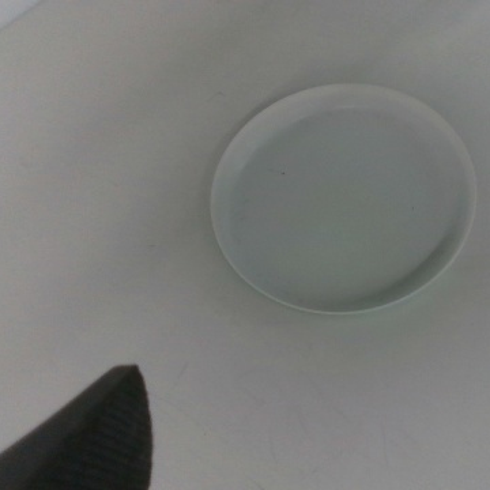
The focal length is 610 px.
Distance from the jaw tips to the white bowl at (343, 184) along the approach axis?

Approximately 0.347m.

